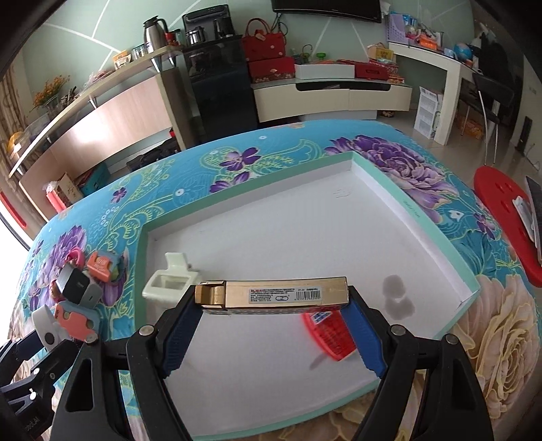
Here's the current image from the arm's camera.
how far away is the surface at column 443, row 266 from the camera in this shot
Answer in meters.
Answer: Roughly 0.152 meters.
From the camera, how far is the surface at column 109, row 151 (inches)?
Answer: Roughly 43.3 inches.
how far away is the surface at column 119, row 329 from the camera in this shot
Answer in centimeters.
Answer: Looks like 16.8 centimeters.
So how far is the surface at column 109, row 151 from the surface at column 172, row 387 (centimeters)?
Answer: It comes to 163.7 centimeters.
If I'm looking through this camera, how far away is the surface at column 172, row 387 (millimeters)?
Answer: 129 millimeters or so.
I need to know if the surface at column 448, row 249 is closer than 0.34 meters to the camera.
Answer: yes
